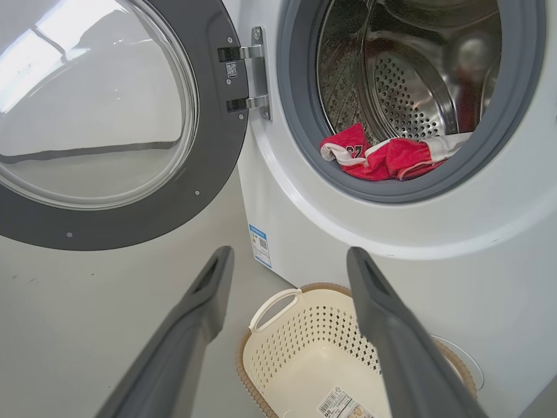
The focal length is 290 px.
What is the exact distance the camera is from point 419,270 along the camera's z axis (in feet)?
1.225

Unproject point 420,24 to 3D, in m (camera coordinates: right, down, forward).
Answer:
(0.273, -0.356, 0.533)

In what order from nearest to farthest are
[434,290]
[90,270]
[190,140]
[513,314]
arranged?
[513,314] < [434,290] < [190,140] < [90,270]

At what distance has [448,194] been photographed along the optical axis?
0.326 metres

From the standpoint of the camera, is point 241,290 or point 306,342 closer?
point 306,342

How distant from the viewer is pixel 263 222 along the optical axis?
2.080ft

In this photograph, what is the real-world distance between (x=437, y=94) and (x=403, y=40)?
0.132 meters

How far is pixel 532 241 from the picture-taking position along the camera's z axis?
0.867ft

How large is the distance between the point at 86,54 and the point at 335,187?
0.383 m

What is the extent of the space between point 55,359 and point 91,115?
1.625 feet

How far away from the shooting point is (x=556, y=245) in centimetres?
25.0

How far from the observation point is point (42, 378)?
511 mm

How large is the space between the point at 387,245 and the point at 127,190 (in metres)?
0.397

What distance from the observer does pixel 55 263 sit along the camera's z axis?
0.809 metres

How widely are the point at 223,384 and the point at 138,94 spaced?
0.481m

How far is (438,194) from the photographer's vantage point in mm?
338

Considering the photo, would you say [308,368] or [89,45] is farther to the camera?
[308,368]

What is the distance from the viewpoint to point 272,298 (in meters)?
0.443

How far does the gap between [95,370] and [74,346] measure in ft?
0.310

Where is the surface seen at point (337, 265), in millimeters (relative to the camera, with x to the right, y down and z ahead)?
(100, 97, 495)

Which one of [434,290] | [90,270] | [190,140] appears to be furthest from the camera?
[90,270]

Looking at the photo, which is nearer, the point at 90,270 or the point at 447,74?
the point at 447,74

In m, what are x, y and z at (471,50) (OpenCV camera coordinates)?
(0.361, -0.297, 0.518)
